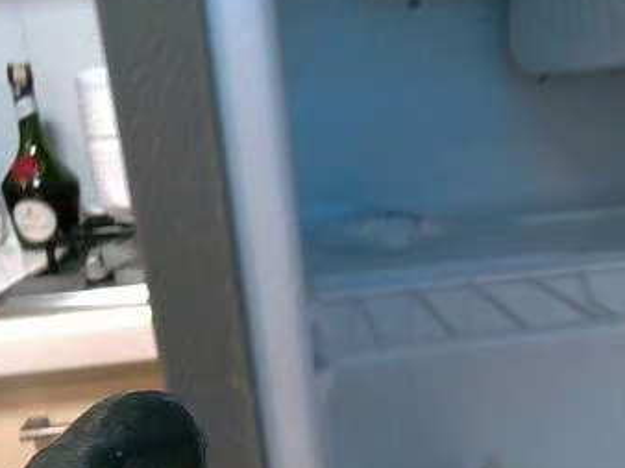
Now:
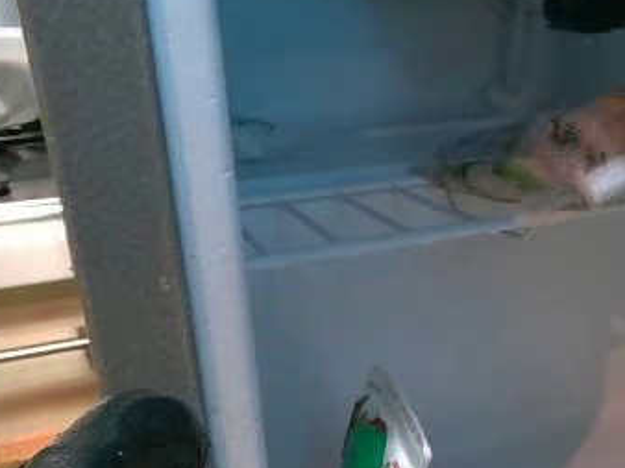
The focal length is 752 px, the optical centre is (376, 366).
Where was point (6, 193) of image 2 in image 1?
hidden
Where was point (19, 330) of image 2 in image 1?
hidden
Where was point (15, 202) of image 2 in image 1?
hidden
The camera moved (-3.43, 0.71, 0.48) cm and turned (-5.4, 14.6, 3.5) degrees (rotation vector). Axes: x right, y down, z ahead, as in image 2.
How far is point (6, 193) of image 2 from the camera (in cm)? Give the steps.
In image 1: hidden, so can't triangulate
Depth by eye: about 60.2 cm
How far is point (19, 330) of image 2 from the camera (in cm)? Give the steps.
In image 1: hidden, so can't triangulate
Depth by eye: about 56.8 cm
